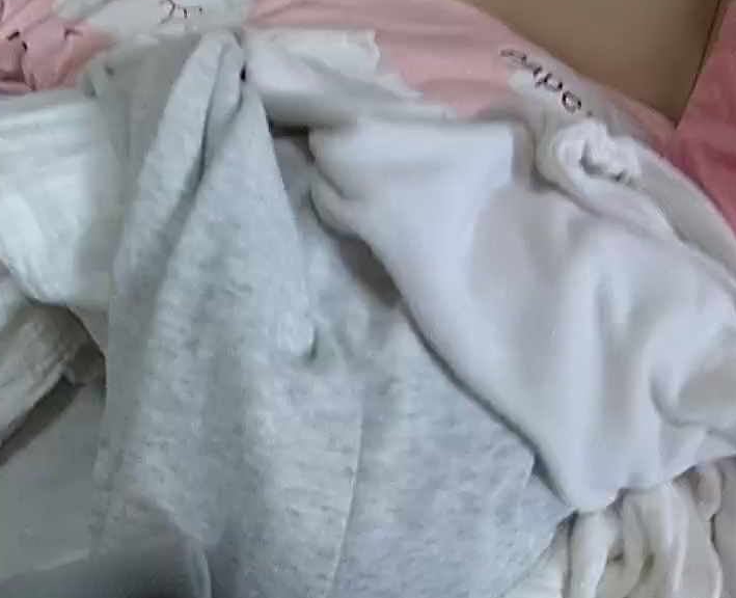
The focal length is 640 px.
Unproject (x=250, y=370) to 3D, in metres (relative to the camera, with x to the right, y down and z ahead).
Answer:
(-0.024, 0.014, 0.127)

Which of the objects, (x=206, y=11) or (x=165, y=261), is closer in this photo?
(x=165, y=261)

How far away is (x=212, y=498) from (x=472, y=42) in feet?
1.405

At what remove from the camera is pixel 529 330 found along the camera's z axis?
0.155 meters

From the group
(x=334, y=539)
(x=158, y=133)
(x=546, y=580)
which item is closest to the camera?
(x=334, y=539)

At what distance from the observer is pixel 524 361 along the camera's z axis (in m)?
0.153

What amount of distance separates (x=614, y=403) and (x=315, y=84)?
0.402 ft

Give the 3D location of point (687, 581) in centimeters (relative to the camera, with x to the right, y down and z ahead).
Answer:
(10.6, 7.7, 16.9)

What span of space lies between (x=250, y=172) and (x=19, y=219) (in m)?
0.067

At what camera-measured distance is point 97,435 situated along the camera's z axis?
211 millimetres

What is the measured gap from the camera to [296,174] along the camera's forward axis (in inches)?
6.36

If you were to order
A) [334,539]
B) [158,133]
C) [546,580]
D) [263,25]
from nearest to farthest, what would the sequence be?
[334,539] → [158,133] → [546,580] → [263,25]

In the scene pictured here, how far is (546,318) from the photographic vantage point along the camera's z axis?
0.157 meters

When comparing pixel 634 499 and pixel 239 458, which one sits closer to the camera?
pixel 239 458

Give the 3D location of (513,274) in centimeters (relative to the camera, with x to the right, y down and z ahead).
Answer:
(3.7, -0.7, 15.9)

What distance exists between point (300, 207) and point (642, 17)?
0.475 meters

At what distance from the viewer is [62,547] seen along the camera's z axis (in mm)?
174

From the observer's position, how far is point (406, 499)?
0.147 m

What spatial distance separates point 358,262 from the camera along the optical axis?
16.0 cm

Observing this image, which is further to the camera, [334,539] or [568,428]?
[568,428]

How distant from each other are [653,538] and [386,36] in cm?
36.8

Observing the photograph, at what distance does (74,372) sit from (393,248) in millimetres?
138

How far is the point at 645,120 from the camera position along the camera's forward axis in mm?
492
